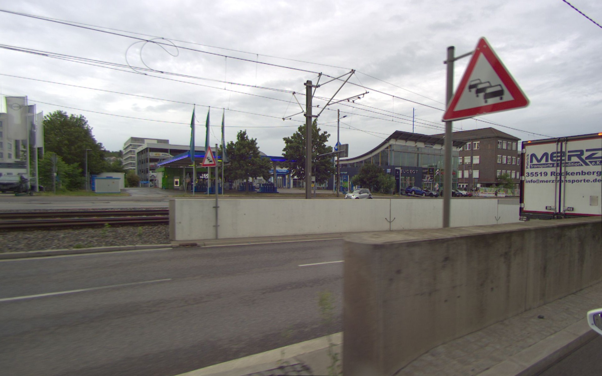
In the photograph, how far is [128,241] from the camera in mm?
9185

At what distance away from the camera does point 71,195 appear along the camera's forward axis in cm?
2574

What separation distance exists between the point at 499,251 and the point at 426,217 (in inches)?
589

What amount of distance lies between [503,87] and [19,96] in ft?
117

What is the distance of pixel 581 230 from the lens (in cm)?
450

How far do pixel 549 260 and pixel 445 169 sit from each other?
236 feet

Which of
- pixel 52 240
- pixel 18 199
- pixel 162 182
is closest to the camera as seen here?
pixel 52 240

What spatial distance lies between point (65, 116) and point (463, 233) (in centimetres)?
5566

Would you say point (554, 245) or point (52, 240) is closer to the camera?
point (554, 245)

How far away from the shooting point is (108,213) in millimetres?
14017

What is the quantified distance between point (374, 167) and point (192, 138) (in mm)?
34790

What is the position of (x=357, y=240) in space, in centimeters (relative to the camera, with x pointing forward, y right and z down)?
(1144, 202, 177)

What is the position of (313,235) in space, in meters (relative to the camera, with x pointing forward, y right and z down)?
(12.18, 0.41, 1.73)

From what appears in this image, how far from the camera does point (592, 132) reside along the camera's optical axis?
10022 millimetres

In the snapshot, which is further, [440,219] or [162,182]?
[162,182]

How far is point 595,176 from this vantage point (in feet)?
32.6

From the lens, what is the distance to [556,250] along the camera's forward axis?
160 inches

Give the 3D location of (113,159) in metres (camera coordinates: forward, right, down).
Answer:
(71.29, -43.78, -6.91)

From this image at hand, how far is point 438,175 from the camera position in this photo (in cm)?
6846

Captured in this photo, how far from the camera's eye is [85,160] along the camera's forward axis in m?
48.5

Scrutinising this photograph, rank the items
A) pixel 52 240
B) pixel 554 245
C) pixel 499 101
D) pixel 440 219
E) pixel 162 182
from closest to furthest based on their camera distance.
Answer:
pixel 499 101
pixel 554 245
pixel 52 240
pixel 440 219
pixel 162 182

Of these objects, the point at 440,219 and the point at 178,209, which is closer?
the point at 178,209

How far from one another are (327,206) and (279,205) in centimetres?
238
